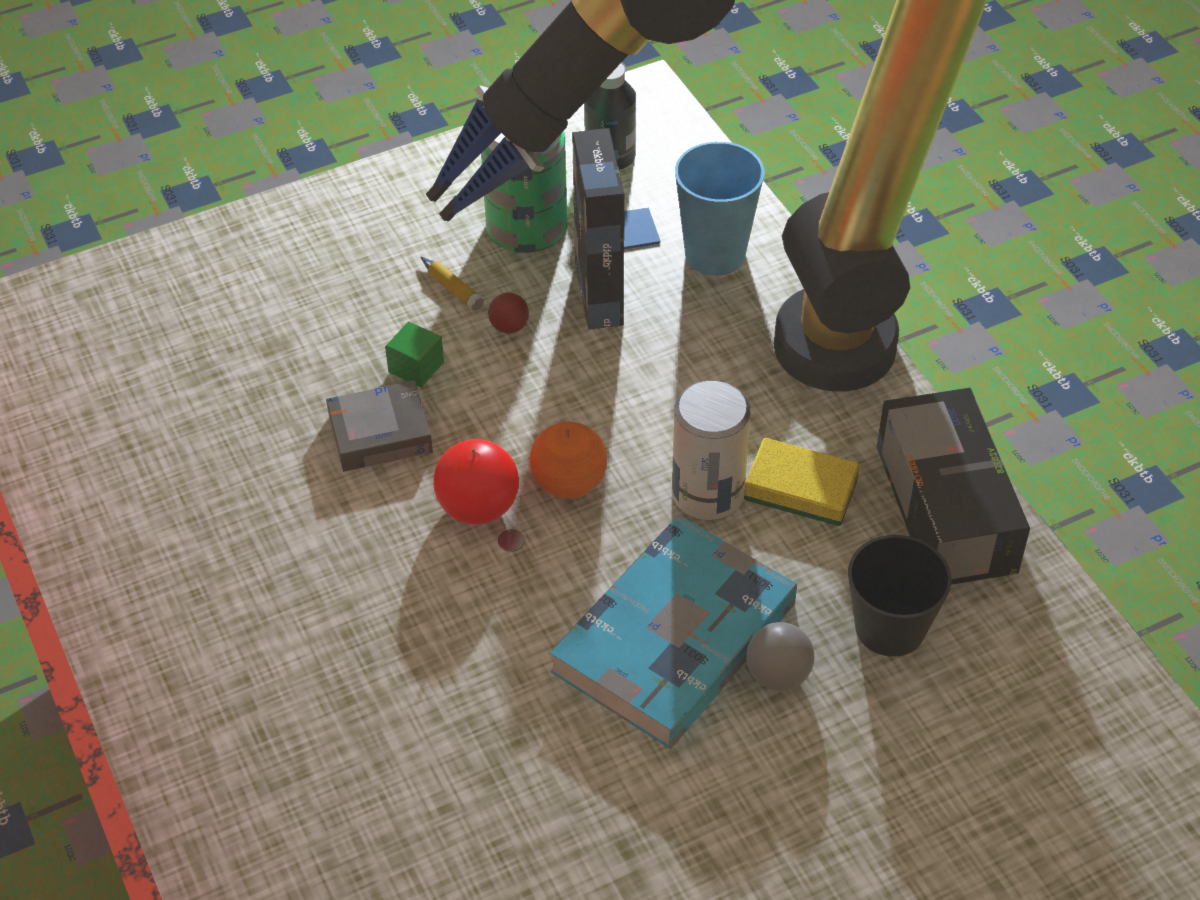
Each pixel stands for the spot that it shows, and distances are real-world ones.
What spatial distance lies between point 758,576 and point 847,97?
1684 millimetres

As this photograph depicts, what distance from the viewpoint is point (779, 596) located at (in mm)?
1691

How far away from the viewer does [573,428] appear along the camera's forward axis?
1.77 metres

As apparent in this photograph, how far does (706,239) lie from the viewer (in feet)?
6.36

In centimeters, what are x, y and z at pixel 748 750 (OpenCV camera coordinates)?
(12.2, 24.7, 162.7)

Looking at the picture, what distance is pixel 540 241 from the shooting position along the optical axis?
1990 mm

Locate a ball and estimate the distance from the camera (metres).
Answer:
(780, 656), 1.625 metres

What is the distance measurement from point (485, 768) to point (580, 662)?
0.386 feet

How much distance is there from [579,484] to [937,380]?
117.7 cm

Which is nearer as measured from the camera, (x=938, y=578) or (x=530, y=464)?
(x=938, y=578)

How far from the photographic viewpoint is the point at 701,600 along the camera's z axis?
168.8cm

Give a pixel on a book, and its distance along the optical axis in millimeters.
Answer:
[672,630], 1669 millimeters

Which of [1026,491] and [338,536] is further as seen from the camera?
[1026,491]

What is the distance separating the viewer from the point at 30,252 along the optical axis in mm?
3001

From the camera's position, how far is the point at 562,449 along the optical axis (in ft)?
5.76

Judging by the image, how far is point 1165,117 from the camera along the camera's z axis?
3.18 metres

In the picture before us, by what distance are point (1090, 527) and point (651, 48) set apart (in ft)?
3.82

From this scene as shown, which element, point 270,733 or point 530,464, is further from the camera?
point 530,464

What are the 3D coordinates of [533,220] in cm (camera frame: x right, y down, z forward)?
(-6.6, -22.8, 196.5)
